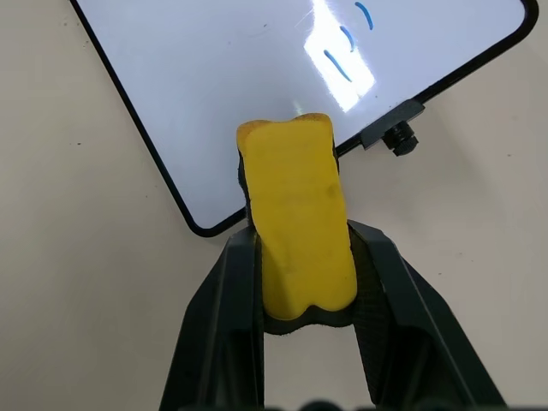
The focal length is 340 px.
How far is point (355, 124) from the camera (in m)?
0.161
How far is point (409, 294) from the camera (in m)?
0.066
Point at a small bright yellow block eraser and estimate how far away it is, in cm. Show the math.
Location: (289, 166)
Endpoints: (254, 223), (344, 208)
Span in the image = sqrt((344 - 254)^2 + (223 - 208)^2) = 91 px
Physical span ≈ 2.4 cm
Depth = focal length * physical span / span in the image = 340 * 2.4 / 91 = 9.0 cm
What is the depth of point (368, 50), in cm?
15.5
